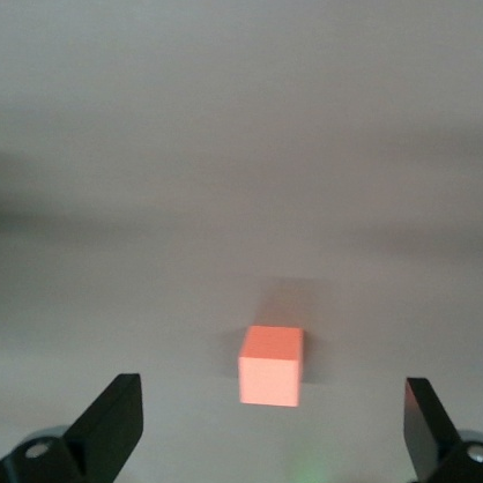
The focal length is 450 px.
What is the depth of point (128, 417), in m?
0.140
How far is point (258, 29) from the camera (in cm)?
39.7
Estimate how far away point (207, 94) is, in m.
0.423
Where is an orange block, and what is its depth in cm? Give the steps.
Location: (272, 354)
Opposite edges: (268, 405), (272, 327)
Apparent size = √((272 - 268)² + (405 - 327)²) = 78 px
Actual size ≈ 8.3 cm
Depth = focal length × actual size / apparent size = 450 × 8.3 / 78 = 47.9 cm
